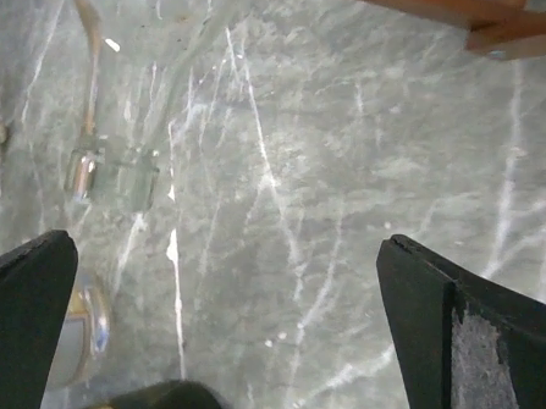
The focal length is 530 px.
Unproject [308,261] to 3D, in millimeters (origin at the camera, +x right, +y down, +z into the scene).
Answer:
(19, 31, 290)

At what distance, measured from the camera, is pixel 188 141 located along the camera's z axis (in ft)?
1.129

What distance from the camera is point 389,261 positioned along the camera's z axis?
14.2 centimetres

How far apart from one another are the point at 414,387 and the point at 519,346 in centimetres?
5.1

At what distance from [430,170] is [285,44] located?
0.113 meters

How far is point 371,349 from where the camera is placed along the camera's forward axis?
0.879 ft

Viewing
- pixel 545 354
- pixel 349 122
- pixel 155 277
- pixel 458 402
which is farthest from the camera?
pixel 155 277

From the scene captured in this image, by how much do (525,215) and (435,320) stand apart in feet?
0.474

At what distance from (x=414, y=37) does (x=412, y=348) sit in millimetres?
183

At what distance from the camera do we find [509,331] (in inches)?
3.17

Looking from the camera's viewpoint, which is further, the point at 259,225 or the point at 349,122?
the point at 259,225

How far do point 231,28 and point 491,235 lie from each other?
0.195 m

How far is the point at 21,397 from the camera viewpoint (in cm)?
11.3

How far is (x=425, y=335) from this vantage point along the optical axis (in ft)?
0.376

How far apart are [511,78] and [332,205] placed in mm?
104

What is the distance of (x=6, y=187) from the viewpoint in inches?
18.55

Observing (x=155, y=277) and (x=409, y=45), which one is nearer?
(x=409, y=45)

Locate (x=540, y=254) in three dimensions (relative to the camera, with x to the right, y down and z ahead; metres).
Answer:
(0.111, 0.021, 0.227)

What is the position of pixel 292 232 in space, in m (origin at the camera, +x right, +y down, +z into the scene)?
(0.010, 0.015, 0.296)

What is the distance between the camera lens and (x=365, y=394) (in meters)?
0.269

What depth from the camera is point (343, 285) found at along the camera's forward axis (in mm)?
278

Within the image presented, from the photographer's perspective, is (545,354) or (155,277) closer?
(545,354)

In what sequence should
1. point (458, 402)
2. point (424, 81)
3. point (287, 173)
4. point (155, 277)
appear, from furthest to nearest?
point (155, 277)
point (287, 173)
point (424, 81)
point (458, 402)
